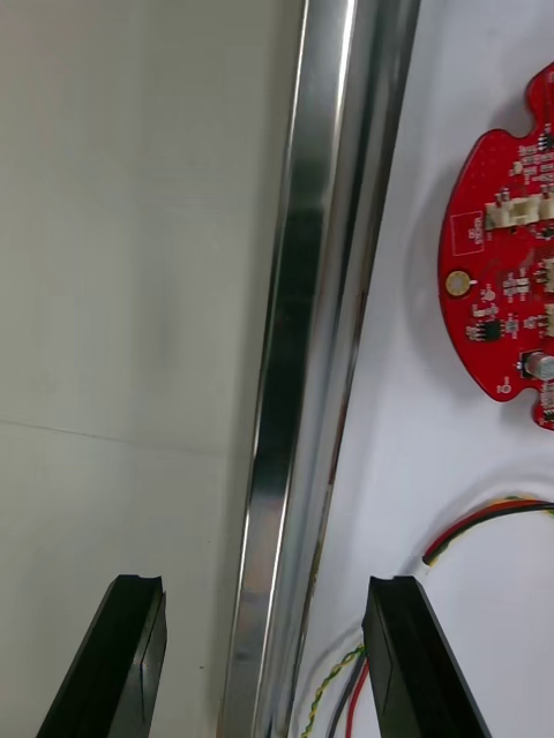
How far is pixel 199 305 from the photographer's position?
0.137 meters

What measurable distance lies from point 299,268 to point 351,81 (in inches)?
1.49

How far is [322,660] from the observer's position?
0.546ft

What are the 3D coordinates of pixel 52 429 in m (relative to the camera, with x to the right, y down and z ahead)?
(-0.074, 0.021, 0.155)

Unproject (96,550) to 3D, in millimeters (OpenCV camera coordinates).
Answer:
(-64, 68, 168)

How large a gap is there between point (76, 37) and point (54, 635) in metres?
0.211

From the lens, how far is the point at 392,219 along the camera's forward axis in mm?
121

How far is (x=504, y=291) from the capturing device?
109mm

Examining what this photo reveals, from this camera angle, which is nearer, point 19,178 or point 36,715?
point 19,178

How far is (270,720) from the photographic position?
5.96 inches

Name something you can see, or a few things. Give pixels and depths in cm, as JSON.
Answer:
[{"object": "red board", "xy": [508, 265], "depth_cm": 10.7}, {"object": "bare table", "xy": [127, 231], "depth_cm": 13.3}]

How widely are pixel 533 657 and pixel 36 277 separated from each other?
0.682ft

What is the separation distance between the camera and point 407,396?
0.134 m

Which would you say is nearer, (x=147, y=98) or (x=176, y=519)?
(x=147, y=98)

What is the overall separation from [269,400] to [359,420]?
0.041 m

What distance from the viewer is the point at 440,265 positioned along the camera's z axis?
10.8cm

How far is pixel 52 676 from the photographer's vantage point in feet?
0.628

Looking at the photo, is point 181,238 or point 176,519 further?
point 176,519
